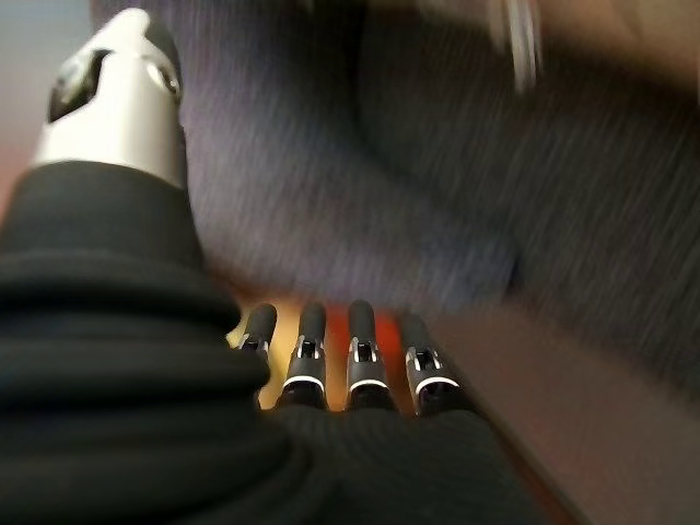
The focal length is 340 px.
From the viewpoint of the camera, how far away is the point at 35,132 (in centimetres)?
65.1

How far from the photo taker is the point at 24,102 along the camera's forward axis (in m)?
0.627

